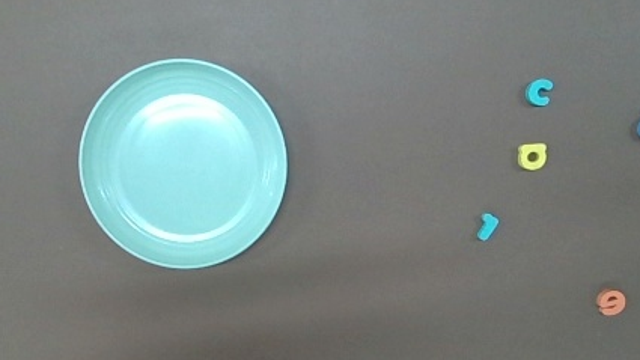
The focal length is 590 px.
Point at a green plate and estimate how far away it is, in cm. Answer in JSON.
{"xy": [182, 160], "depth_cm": 56.8}
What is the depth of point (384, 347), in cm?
60.1
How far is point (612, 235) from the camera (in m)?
0.578
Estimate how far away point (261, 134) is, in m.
0.556
